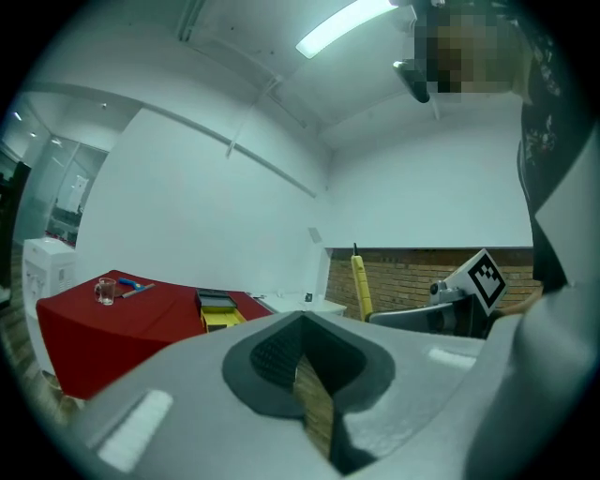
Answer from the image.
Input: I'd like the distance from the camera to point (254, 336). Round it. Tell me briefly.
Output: From the lens, point (254, 336) is about 7 cm away.
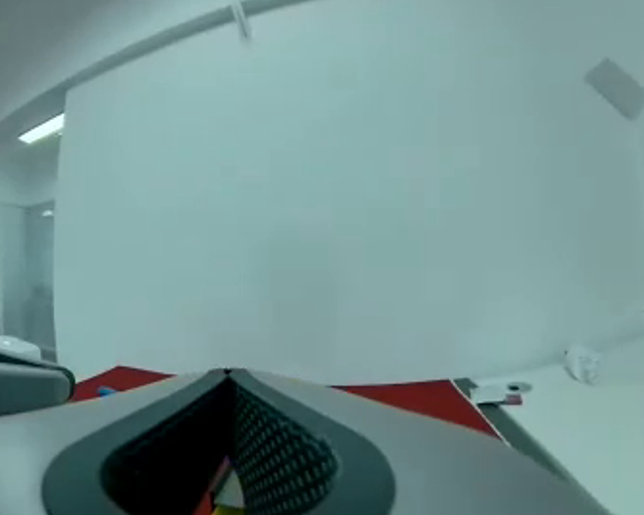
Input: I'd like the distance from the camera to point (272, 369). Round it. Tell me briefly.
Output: From the lens, point (272, 369) is about 97 cm away.
